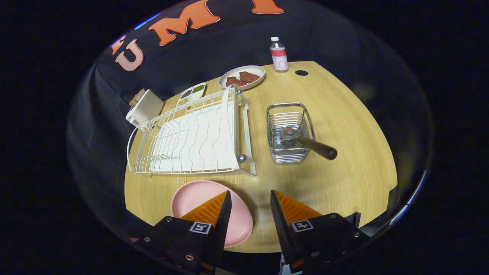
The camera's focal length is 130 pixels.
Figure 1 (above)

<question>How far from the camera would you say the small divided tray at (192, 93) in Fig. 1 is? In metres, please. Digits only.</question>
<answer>0.487</answer>
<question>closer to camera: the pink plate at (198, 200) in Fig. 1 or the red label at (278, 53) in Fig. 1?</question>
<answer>pink plate</answer>
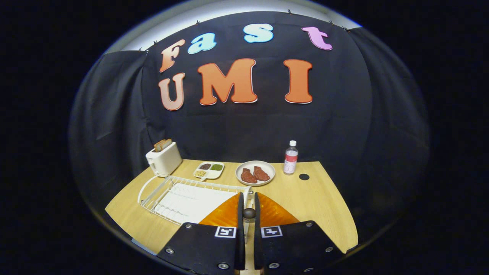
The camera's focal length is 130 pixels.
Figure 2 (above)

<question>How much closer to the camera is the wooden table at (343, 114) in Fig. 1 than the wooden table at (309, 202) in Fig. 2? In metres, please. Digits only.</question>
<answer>0.120</answer>
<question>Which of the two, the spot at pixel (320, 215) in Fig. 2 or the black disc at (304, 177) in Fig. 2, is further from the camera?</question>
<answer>black disc at (304, 177) in Fig. 2</answer>
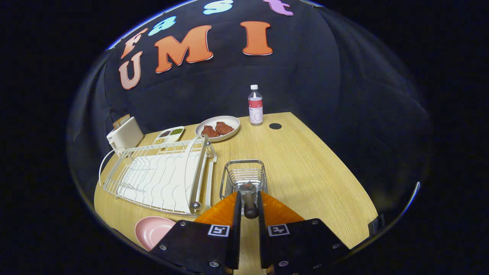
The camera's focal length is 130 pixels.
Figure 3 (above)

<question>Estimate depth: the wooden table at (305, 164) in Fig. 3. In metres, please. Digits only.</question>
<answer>0.308</answer>
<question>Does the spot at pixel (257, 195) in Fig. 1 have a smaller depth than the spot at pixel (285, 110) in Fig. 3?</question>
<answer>Yep.</answer>
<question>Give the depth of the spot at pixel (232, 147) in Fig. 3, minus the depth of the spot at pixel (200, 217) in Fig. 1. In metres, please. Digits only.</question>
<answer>0.315</answer>
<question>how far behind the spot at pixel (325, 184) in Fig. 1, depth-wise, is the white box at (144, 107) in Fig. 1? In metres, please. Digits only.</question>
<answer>0.211</answer>
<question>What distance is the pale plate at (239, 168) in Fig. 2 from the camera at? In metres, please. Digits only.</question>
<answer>0.619</answer>
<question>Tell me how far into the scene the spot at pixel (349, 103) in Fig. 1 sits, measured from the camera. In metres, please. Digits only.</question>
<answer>0.263</answer>
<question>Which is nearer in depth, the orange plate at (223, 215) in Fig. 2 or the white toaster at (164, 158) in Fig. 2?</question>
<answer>orange plate</answer>
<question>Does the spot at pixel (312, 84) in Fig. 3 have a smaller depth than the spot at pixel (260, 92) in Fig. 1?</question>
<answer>Nope.</answer>
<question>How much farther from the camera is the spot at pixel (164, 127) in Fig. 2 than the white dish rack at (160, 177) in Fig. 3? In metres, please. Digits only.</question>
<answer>0.535</answer>
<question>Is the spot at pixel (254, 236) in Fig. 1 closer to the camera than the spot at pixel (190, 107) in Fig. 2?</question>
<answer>Yep.</answer>
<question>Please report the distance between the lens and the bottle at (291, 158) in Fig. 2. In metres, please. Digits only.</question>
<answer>0.520</answer>
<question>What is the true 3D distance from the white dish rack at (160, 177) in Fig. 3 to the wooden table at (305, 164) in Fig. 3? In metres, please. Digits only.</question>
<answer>0.413</answer>
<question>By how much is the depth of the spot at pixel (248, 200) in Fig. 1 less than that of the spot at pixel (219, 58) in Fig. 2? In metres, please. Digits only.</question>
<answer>0.313</answer>
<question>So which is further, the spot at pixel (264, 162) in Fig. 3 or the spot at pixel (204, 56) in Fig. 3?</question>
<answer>spot at pixel (204, 56) in Fig. 3</answer>
